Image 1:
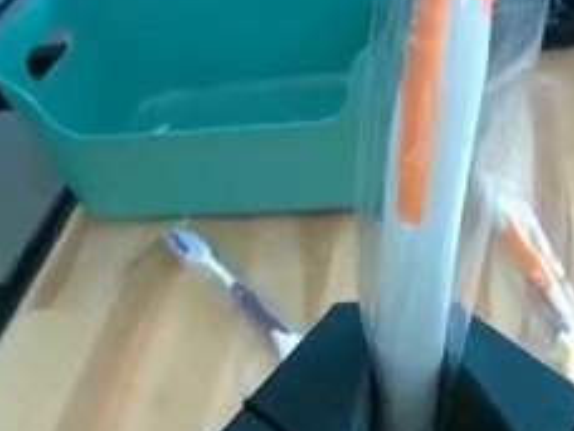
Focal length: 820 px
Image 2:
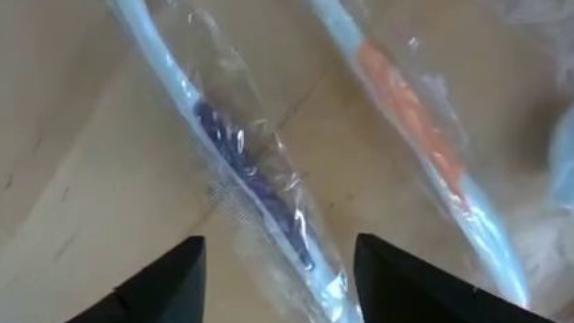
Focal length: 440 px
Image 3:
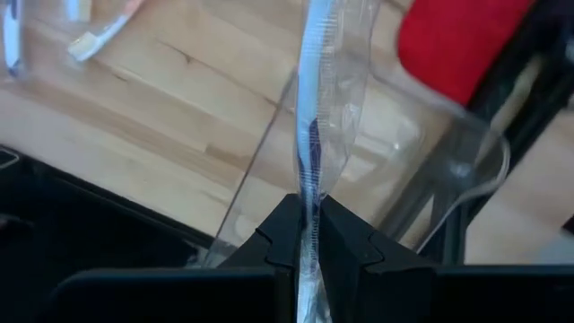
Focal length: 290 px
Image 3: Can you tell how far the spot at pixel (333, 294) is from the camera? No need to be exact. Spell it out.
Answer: eight centimetres
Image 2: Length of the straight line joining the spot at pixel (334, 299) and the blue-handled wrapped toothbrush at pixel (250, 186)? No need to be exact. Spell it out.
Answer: five centimetres
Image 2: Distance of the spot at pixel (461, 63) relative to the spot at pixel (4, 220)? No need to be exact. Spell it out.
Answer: fourteen centimetres
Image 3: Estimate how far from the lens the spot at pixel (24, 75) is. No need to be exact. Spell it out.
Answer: thirty centimetres
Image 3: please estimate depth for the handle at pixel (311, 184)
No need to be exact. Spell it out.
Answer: nine centimetres
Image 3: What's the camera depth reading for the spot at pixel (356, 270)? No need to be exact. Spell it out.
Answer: six centimetres
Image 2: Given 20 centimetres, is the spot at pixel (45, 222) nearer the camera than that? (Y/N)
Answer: Y
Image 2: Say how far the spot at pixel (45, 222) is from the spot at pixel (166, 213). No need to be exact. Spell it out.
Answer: four centimetres
